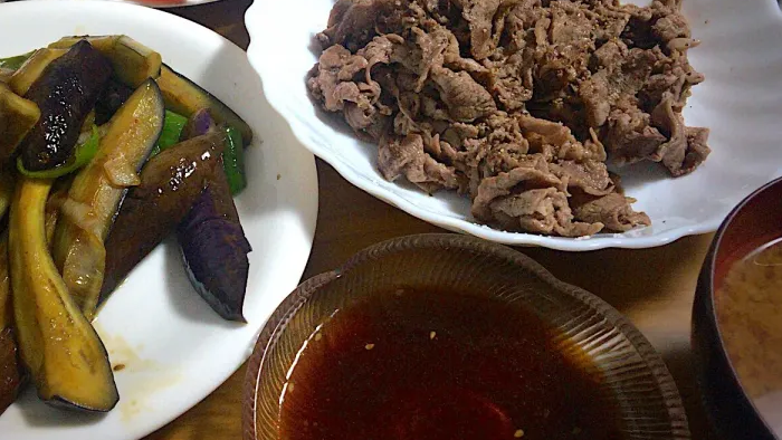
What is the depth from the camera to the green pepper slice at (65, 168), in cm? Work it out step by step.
Edges: (18, 171), (100, 133)
Real size parallel to the image plane ≈ 3.3 cm
Size in the image = √((100 − 18)² + (171 − 133)²) = 90 px
Focal length ≈ 910 px
Depth = focal length × real size / size in the image = 910 × 3.3 / 90 = 33.4 cm
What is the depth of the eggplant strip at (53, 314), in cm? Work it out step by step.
Edges: (21, 180), (97, 413)
Real size parallel to the image plane ≈ 7.7 cm
Size in the image = √((97 − 21)² + (413 − 180)²) = 245 px
Depth = focal length × real size / size in the image = 910 × 7.7 / 245 = 28.6 cm
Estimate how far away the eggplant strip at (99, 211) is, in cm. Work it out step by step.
Edges: (154, 80), (74, 301)
Real size parallel to the image plane ≈ 8.2 cm
Size in the image = √((154 − 74)² + (301 − 80)²) = 235 px
Depth = focal length × real size / size in the image = 910 × 8.2 / 235 = 31.8 cm
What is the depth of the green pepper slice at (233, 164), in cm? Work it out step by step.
Edges: (230, 126), (236, 194)
Real size parallel to the image plane ≈ 2.5 cm
Size in the image = √((236 − 230)² + (194 − 126)²) = 68 px
Depth = focal length × real size / size in the image = 910 × 2.5 / 68 = 33.5 cm
